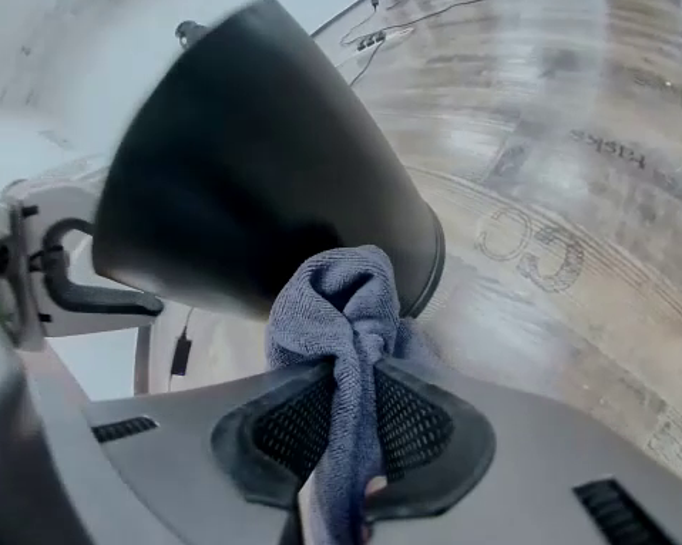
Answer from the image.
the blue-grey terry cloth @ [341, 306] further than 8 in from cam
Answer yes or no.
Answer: No.
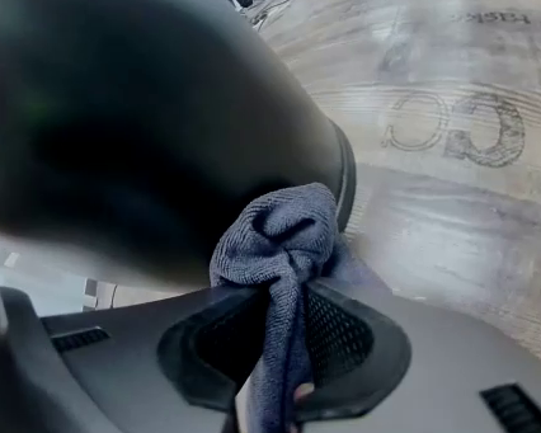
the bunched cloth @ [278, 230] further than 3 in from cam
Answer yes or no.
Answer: Yes.
